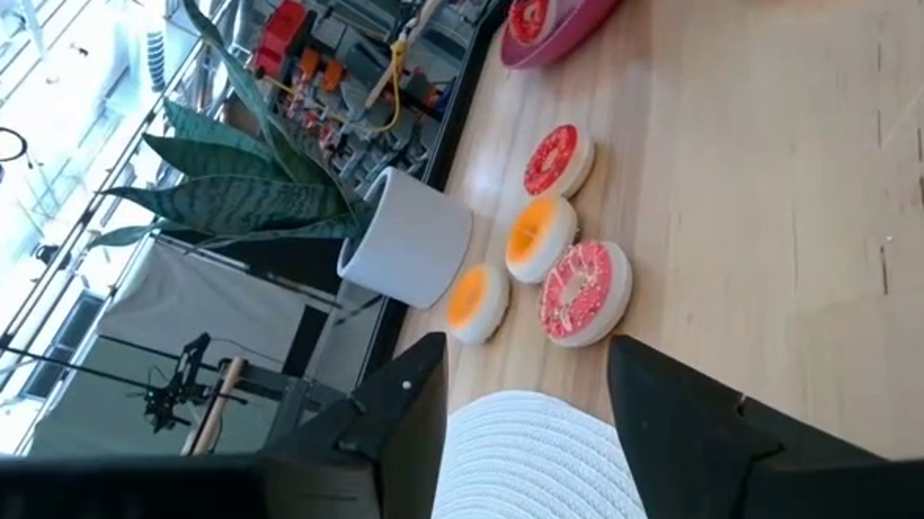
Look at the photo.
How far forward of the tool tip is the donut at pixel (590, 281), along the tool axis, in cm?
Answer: 9.9 centimeters
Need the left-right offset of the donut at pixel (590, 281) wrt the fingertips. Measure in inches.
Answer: 1.3 inches to the right
